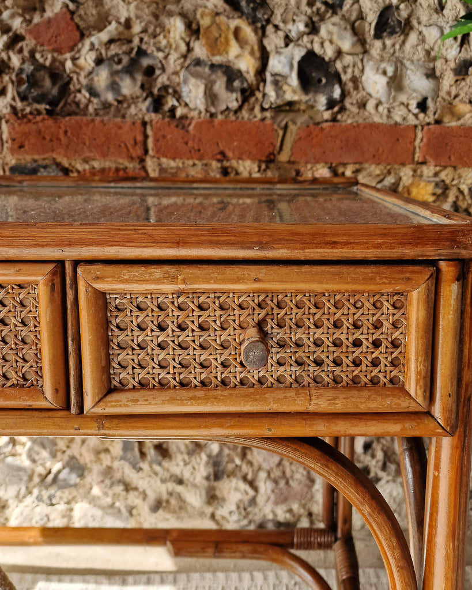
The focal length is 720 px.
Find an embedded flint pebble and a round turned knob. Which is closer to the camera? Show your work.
Embedded flint pebble: at (123, 75), depth ≈ 111.4 cm
Round turned knob: at (254, 349), depth ≈ 71.0 cm
Comparison: 71.0 < 111.4
Closer to the camera: round turned knob
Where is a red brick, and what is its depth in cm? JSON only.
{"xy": [75, 137], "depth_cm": 112.7}
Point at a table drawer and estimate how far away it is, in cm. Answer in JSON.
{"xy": [255, 337], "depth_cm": 71.0}
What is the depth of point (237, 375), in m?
0.73
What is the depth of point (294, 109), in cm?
114.0
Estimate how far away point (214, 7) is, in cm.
110.3
